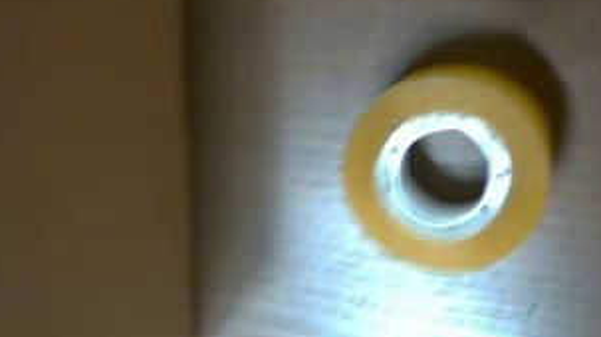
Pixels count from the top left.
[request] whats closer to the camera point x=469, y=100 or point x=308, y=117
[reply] point x=469, y=100
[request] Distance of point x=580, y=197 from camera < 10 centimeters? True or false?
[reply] false
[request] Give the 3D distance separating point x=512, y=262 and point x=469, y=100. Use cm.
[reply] 5.6 centimeters
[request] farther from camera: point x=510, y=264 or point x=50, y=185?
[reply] point x=510, y=264
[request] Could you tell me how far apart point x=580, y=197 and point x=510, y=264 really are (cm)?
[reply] 2.9 centimeters
